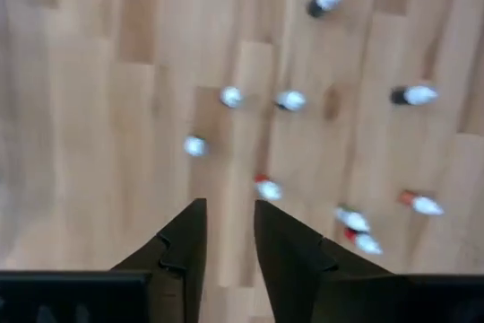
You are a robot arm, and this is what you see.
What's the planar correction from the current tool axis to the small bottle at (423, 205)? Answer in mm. The in-plane displacement from the gripper axis to the small bottle at (423, 205) amounts to 223 millimeters to the right and 93 millimeters down.
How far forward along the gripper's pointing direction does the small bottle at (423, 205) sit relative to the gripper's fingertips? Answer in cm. The small bottle at (423, 205): 18.4 centimeters.
